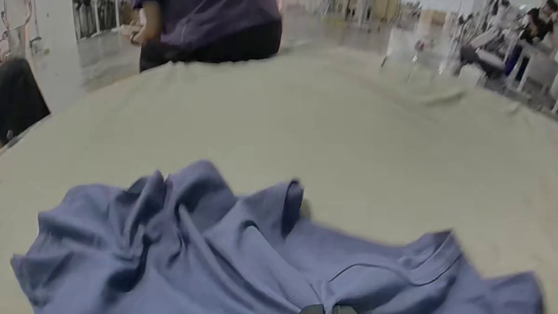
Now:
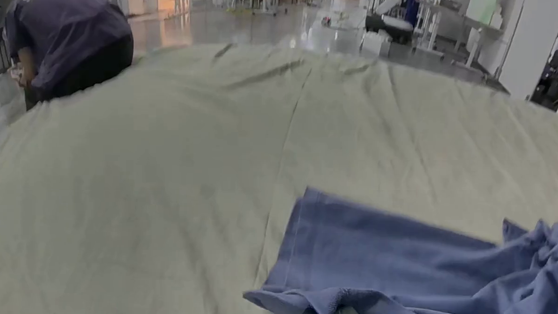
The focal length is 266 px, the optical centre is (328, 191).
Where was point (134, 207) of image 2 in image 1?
[405, 219]
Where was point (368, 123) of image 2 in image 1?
[547, 172]
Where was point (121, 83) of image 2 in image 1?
[283, 68]
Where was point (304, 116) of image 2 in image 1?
[503, 154]
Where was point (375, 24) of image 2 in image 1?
[469, 56]
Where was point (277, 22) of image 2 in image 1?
[368, 38]
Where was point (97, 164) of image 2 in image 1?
[318, 155]
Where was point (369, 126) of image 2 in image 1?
[549, 175]
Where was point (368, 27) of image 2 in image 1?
[462, 58]
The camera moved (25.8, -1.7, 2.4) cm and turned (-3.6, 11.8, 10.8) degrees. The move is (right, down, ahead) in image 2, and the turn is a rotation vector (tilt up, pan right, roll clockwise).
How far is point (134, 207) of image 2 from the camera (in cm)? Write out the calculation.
Match in image 1: (405, 219)
Lens distortion: too large to triangulate
Depth by eye: about 26.5 cm
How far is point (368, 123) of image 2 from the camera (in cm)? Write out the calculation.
Match in image 1: (547, 172)
Lens distortion: too large to triangulate
Depth by eye: about 46.7 cm
